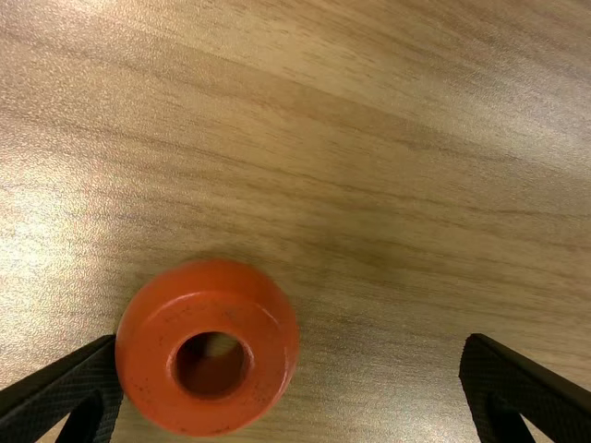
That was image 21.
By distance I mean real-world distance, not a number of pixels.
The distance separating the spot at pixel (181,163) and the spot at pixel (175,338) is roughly 4.1 cm.
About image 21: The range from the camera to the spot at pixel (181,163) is 8.7 cm.
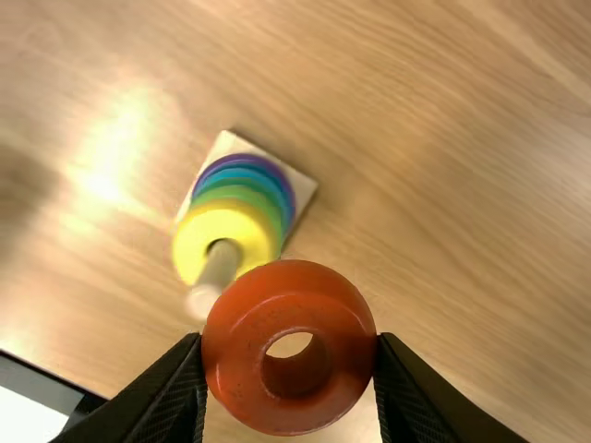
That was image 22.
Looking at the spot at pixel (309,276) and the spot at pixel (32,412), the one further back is the spot at pixel (32,412).
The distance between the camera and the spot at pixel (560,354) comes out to 36.0 cm.
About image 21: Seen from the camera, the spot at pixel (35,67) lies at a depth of 7.8 cm.
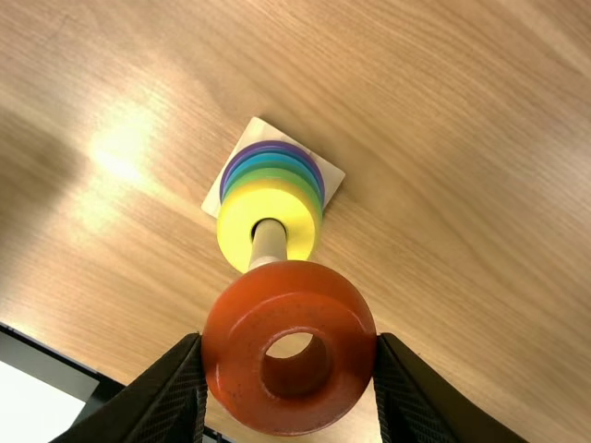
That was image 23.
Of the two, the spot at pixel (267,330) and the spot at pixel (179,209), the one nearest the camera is the spot at pixel (267,330).
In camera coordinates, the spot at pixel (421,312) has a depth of 33.7 cm.
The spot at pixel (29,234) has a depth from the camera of 29.9 cm.
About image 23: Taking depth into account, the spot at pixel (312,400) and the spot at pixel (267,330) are 2.2 cm apart.
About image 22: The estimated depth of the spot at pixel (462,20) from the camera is 27.5 cm.
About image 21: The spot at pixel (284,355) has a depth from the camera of 8.2 cm.
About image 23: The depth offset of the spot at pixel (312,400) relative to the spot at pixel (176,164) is -20.5 cm.
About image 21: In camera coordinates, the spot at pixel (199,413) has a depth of 8.1 cm.
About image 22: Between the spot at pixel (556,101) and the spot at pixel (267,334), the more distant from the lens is the spot at pixel (556,101).
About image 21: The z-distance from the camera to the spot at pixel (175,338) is 7.6 cm.
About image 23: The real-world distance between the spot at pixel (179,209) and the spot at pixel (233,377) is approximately 23.9 cm.
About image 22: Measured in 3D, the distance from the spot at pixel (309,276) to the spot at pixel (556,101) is 32.2 cm.
